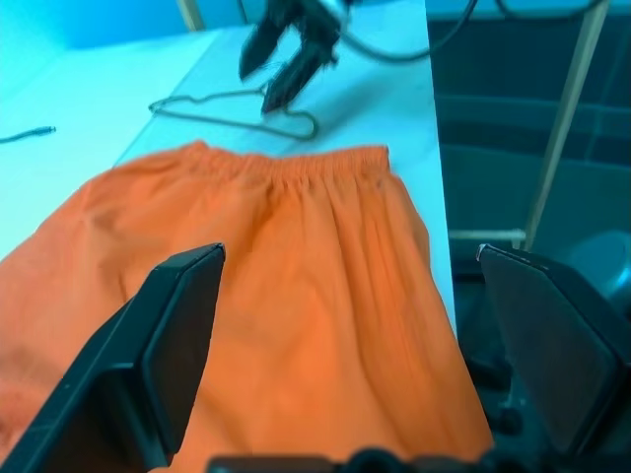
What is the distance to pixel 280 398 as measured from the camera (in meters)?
0.219

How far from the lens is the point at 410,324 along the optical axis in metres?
0.226

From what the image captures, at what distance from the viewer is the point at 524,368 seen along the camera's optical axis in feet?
0.276

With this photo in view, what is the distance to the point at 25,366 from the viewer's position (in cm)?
25.6

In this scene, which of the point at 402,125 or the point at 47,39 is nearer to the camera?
the point at 402,125

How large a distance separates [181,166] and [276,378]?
24.6cm

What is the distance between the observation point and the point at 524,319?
8.4 cm

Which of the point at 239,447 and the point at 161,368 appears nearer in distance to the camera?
the point at 161,368

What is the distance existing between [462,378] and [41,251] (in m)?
0.347

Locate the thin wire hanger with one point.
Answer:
(308, 122)

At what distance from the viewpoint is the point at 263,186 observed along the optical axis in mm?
341

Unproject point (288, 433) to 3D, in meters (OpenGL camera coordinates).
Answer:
(-0.015, -0.105, -0.207)

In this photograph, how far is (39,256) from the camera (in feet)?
1.084

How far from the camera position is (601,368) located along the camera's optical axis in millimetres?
61

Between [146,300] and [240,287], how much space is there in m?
0.211

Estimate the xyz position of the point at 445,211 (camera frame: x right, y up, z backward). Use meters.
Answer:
(0.105, 0.021, -0.314)

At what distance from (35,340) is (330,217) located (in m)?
0.228

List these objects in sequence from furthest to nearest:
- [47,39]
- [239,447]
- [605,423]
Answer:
[47,39], [239,447], [605,423]
